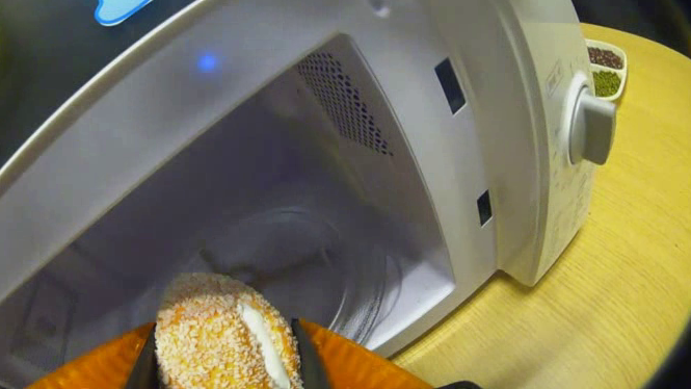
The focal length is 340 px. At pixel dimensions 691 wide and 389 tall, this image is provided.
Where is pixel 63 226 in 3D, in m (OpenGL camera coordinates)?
(-0.076, -0.011, -0.067)

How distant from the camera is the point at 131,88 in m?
0.06

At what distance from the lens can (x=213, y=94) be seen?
7.4 centimetres

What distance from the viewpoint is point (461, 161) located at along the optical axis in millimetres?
136

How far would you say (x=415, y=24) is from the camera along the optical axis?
0.311ft

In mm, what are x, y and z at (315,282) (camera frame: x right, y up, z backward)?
(-18, -69, -225)

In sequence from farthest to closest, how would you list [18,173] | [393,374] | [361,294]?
1. [361,294]
2. [393,374]
3. [18,173]

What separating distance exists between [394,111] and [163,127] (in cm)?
7.6

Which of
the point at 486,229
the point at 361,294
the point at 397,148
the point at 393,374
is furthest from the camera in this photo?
the point at 361,294

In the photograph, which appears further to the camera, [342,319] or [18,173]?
[342,319]

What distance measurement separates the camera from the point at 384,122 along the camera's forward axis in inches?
4.85

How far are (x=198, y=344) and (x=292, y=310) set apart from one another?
4.54 inches

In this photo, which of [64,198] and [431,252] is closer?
[64,198]

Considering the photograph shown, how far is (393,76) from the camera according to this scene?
102 millimetres

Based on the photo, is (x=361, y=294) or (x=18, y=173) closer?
(x=18, y=173)

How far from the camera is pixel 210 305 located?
4.51 inches

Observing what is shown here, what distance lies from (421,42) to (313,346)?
0.13 m

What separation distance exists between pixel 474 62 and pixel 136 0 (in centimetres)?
48.2

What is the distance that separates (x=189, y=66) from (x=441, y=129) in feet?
0.30

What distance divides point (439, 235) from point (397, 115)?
0.08 metres

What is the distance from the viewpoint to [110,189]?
0.230ft

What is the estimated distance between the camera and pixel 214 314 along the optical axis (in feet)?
0.36

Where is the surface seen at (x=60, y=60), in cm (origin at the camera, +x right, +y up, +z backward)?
(-38.2, 22.6, -30.5)
